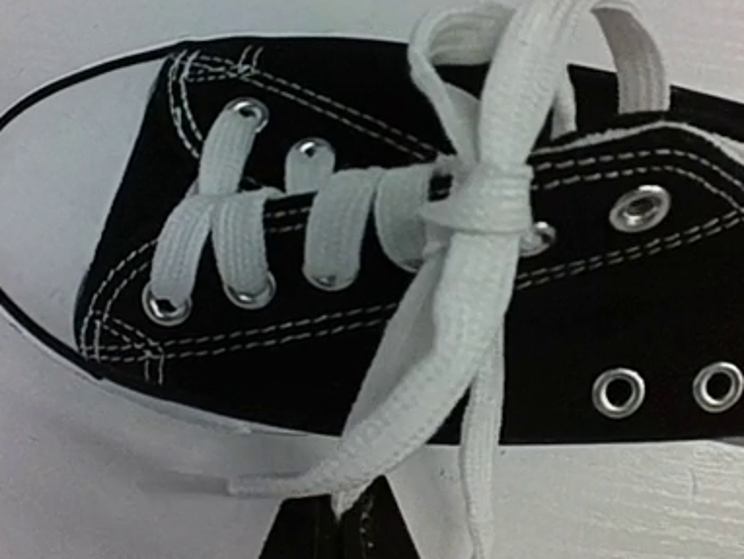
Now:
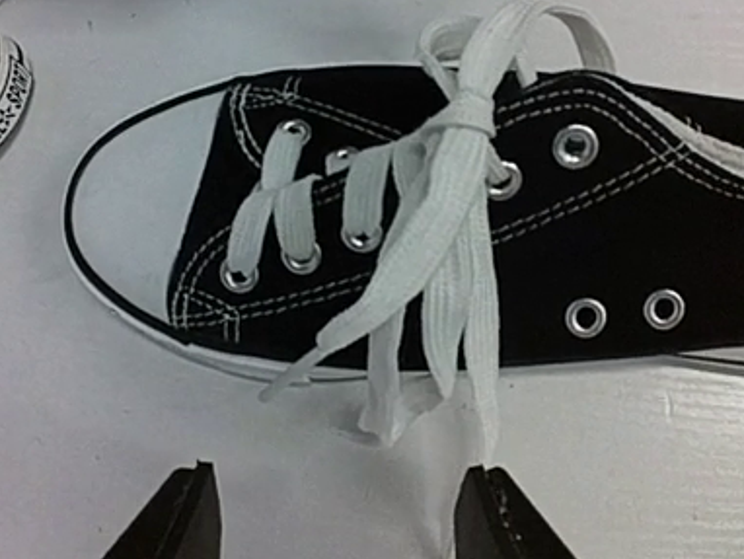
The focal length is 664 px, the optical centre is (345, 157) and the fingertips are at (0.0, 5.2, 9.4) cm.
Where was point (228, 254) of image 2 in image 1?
[152, 276]
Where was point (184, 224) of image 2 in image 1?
[100, 229]
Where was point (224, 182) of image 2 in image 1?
[154, 175]
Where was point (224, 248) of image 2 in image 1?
[148, 268]
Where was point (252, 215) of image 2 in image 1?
[184, 230]
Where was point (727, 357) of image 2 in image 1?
out of view
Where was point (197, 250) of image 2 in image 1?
[114, 266]
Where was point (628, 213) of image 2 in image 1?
[687, 269]
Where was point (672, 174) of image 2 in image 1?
out of view
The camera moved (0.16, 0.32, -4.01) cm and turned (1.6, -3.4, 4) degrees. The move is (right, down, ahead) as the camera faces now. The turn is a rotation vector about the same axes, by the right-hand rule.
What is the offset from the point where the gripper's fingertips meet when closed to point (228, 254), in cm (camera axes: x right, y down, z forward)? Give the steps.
In image 1: (152, 276)
Lens distortion: small
With the camera's turn undone = (152, 276) rotated by (-1.6, 3.4, -4) degrees = (202, 305)
Disparity in y = 305 - 254 = 51 px
Pixels from centre = 305 - 157 = 148 px
Depth = (focal length × move down - pixels from centre × move ahead) / disparity = (664 × 0.32 - 148 × (-4.01)) / 51 = (212.48 - (-593.48)) / 51 = 805.96 / 51 = 15.8 cm
Right of the camera = (x - centre x) × depth / focal length = (228 - 345) × 15.8 / 664 = -2.8 cm
Down from the camera = (y - centre y) × depth / focal length = (254 - 157) × 15.8 / 664 = 2.3 cm
From the fingertips = (right, down, depth) - fingertips = (-2.8, 2.3, 15.8) - (0.0, 5.2, 9.4) = (-2.8, -2.9, 6.4) cm
If I closed now, would that point be between the fingertips? no
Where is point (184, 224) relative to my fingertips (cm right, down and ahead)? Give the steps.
In image 1: (100, 229)
Lens distortion: too large to triangulate
Depth by eye ≈ 16.9 cm
Right of the camera = (x - centre x) × depth / focal length = (184 - 345) × 16.9 / 664 = -4.1 cm
Down from the camera = (y - centre y) × depth / focal length = (224 - 157) × 16.9 / 664 = 1.7 cm
From the fingertips = (right, down, depth) - fingertips = (-4.1, 1.7, 16.9) - (0.0, 5.2, 9.4) = (-4.1, -3.5, 7.5) cm
If I closed now, would that point be between the fingertips? no
